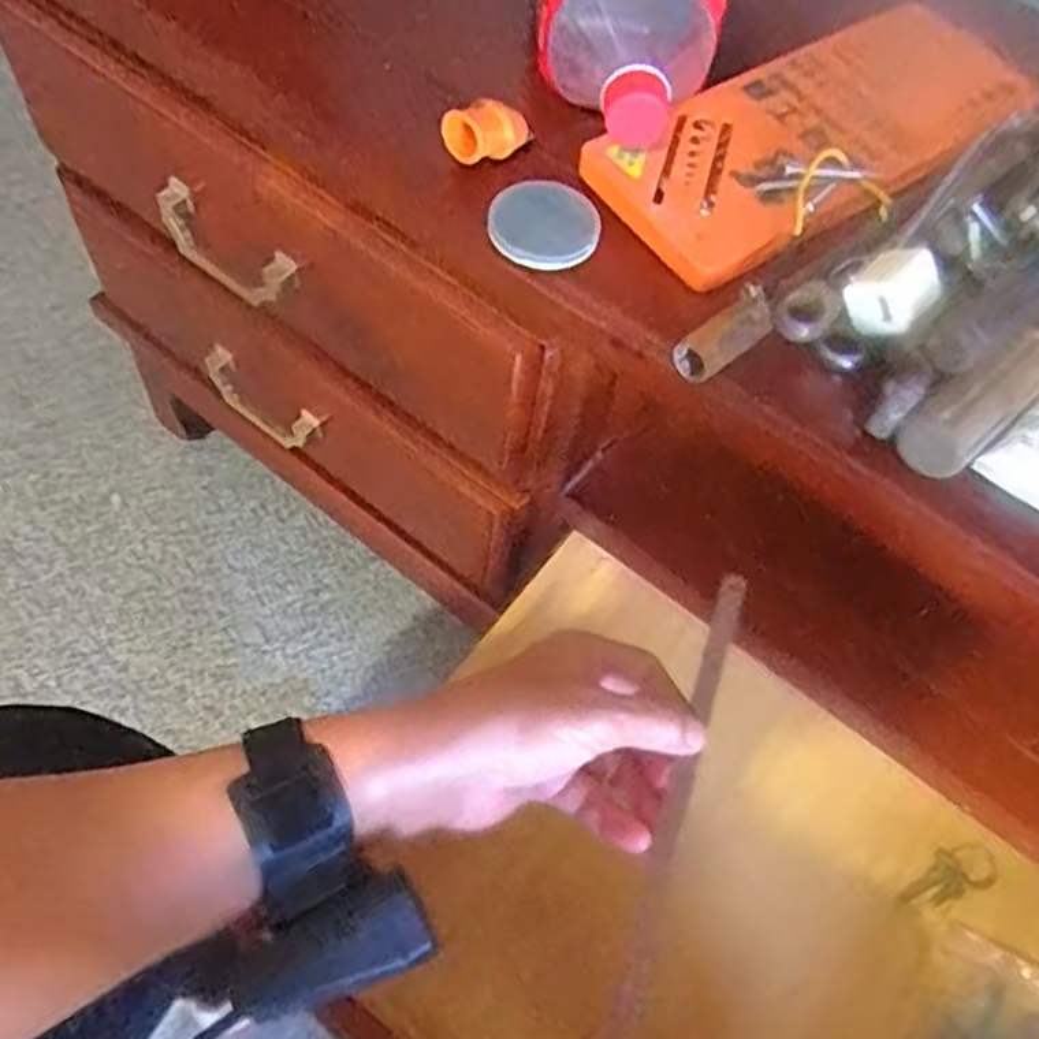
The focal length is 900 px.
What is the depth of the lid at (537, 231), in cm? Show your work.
Opposite edges: (486, 226), (601, 226)
Real size ~ 5.6 cm
Size in the image = 601 - 486 = 115 px
Depth = focal length * real size / size in the image = 900 * 5.6 / 115 = 43.8 cm
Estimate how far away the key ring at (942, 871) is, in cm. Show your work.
Opposite edges: (897, 896), (995, 861)
Real size ~ 7.1 cm
Size in the image = sqrt((995 - 897)**2 + (896 - 861)**2) = 104 px
Depth = focal length * real size / size in the image = 900 * 7.1 / 104 = 61.4 cm
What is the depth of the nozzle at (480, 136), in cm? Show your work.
Opposite edges: (439, 131), (531, 131)
Real size ~ 4.5 cm
Size in the image = 531 - 439 = 92 px
Depth = focal length * real size / size in the image = 900 * 4.5 / 92 = 44.0 cm
